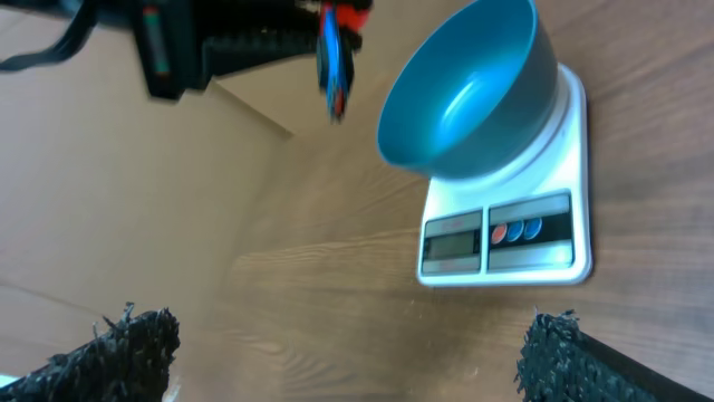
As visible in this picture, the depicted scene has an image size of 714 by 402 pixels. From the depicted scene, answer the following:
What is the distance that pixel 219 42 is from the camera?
15.8 centimetres

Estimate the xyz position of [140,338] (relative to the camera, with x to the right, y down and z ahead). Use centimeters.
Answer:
(-4.7, 3.1, 7.9)

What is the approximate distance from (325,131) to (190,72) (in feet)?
2.16

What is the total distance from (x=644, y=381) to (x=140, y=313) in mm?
961

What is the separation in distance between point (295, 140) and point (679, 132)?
83.8cm

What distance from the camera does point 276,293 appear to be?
62.9 centimetres

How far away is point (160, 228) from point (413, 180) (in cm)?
69.2

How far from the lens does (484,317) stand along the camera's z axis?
0.29m

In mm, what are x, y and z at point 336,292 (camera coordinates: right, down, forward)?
(-23, 122, 478)

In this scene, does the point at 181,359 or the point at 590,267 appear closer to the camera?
the point at 590,267

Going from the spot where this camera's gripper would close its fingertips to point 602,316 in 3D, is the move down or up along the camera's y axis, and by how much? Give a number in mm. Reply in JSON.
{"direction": "down", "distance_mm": 39}

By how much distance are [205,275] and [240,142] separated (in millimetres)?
377

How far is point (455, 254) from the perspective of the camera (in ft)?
1.05

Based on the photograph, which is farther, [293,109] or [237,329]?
[293,109]

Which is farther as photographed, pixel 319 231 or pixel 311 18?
pixel 319 231

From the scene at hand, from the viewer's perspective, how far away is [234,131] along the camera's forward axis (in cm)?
102.4

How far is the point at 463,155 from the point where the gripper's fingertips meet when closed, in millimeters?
198

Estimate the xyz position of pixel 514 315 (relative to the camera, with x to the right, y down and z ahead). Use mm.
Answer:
(121, 87, 271)

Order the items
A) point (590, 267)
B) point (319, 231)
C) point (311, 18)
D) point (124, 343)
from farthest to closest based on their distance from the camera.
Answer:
point (319, 231)
point (590, 267)
point (311, 18)
point (124, 343)

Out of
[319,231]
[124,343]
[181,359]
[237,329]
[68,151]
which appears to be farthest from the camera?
[181,359]

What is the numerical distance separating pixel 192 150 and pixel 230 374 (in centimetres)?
57.7

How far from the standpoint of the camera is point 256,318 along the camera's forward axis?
64.5cm

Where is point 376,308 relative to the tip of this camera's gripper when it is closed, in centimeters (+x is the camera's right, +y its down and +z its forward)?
(2.5, 8.5, 30.4)

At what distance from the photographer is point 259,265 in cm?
75.4

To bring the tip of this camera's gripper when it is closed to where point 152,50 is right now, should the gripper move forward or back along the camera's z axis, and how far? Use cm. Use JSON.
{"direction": "forward", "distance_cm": 6.1}

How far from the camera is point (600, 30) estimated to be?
12.85 inches

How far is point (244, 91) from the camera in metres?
0.93
